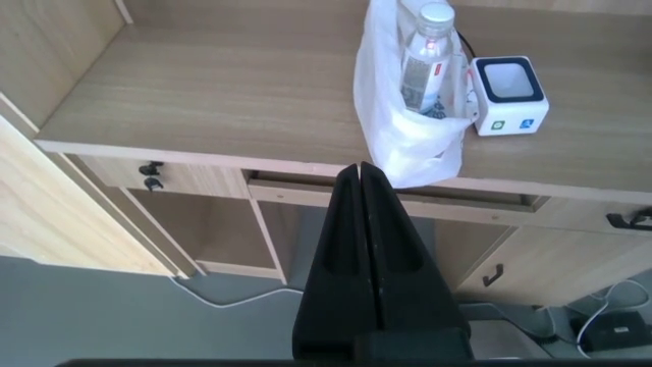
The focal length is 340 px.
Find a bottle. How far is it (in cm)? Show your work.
Position in the image: (429, 49)
Edges: (404, 51), (449, 62)
Span in pixels = sqrt((449 - 404)^2 + (62 - 51)^2) = 46 px
Real span: about 5.8 cm
Depth = focal length * real span / span in pixels = 340 * 5.8 / 46 = 42.9 cm
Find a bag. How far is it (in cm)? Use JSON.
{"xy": [413, 141], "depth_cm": 40.9}
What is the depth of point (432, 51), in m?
0.406
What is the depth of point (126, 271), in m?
1.084
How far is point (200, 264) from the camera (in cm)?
110.8
